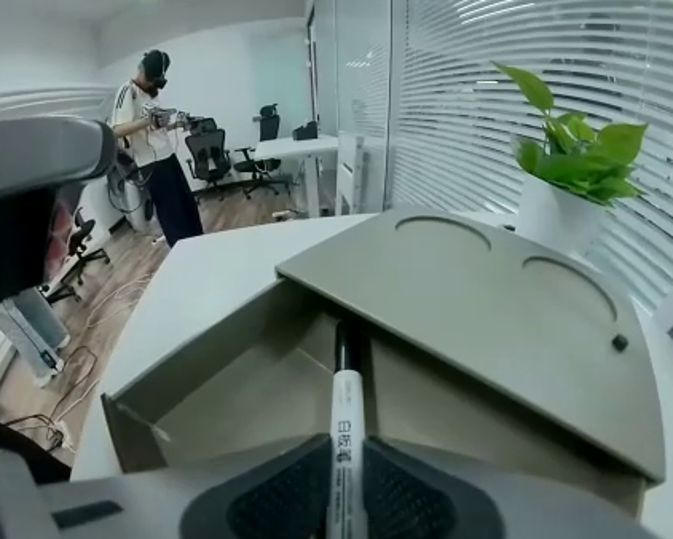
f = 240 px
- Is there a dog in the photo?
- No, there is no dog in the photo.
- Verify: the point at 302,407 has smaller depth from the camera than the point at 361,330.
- yes
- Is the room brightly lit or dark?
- The room is brightly lit.
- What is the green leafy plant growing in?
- The green leafy plant is in a white pot.
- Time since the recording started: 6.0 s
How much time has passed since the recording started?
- 6.0 s have passed since the recording started.
